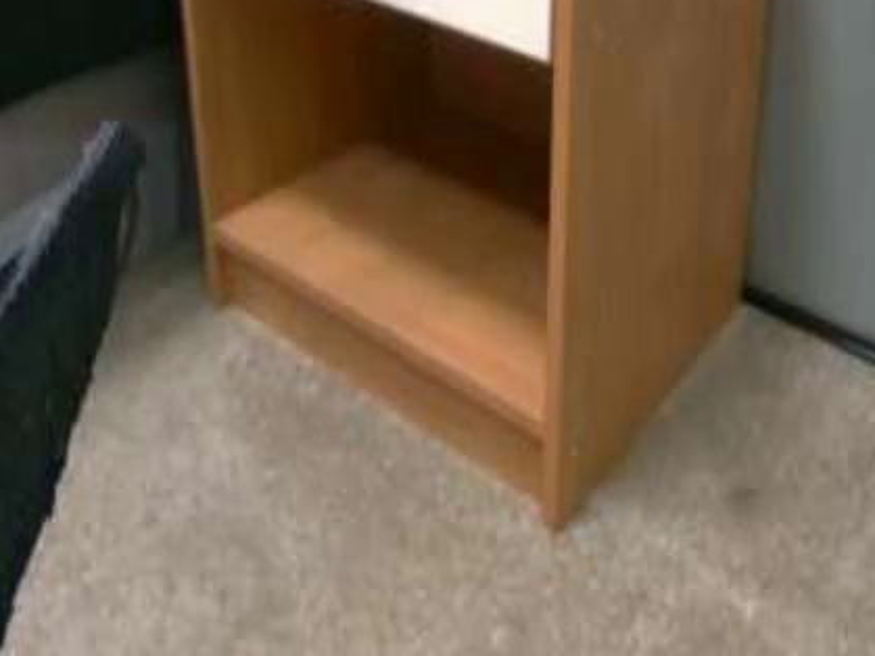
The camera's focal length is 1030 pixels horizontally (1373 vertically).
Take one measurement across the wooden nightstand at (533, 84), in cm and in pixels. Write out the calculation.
Real size ≈ 47.5 cm
Opposite edges: (193, 84), (759, 84)
Apparent size = 759 − 193 = 566 px
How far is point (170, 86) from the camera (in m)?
0.95
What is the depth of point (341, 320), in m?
0.85
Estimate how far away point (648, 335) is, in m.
0.79
